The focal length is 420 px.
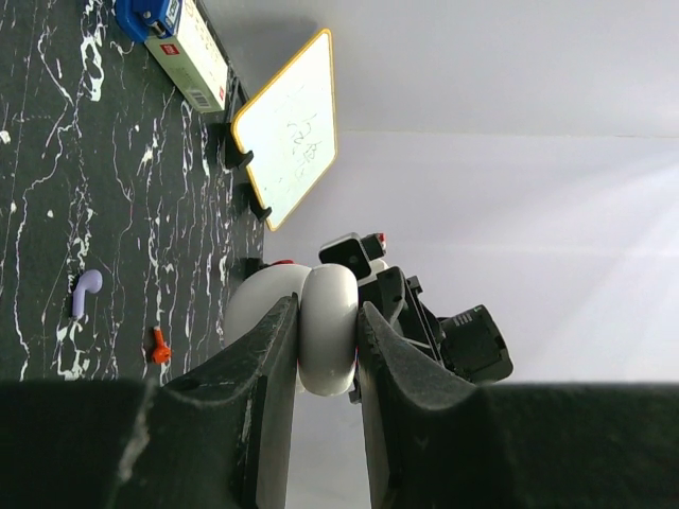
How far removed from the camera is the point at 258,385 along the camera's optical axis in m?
0.08

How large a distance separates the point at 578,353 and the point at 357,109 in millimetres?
626

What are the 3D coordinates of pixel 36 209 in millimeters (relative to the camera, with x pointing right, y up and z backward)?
(-168, 27, -234)

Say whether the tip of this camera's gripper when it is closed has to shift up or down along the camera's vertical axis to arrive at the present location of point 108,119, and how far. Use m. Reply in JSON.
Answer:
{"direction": "up", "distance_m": 0.120}

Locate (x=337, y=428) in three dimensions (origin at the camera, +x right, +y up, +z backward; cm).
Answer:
(1.2, -33.4, -80.8)

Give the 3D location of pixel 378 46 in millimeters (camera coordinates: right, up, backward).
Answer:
(68, 309, -604)

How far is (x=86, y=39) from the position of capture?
27.5cm

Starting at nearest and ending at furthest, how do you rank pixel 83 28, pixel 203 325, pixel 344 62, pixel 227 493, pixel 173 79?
pixel 227 493
pixel 83 28
pixel 173 79
pixel 203 325
pixel 344 62

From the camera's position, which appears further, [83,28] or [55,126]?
[83,28]

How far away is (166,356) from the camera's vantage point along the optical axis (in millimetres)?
376

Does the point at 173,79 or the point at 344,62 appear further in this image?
the point at 344,62

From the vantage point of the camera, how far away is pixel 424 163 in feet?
2.82

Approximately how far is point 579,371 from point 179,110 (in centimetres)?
80.6

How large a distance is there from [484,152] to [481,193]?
8.9cm

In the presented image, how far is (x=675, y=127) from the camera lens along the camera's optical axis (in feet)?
2.66

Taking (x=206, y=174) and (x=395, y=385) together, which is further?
(x=206, y=174)

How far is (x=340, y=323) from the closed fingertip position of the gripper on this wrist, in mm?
19

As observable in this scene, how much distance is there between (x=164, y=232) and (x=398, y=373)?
357mm

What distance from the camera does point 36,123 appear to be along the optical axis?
0.764 feet

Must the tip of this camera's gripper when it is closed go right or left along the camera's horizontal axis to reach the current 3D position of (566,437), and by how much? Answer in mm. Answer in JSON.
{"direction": "right", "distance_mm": 20}

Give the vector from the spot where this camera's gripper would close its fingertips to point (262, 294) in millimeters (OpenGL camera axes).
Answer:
(-24, 5, -5)

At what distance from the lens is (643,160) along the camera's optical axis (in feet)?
2.71

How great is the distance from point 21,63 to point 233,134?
0.30 metres

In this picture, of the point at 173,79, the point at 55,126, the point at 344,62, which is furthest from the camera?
the point at 344,62

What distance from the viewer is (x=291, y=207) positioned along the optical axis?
2.537 feet

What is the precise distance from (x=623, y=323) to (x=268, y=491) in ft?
2.97

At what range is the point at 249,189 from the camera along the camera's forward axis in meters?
0.70
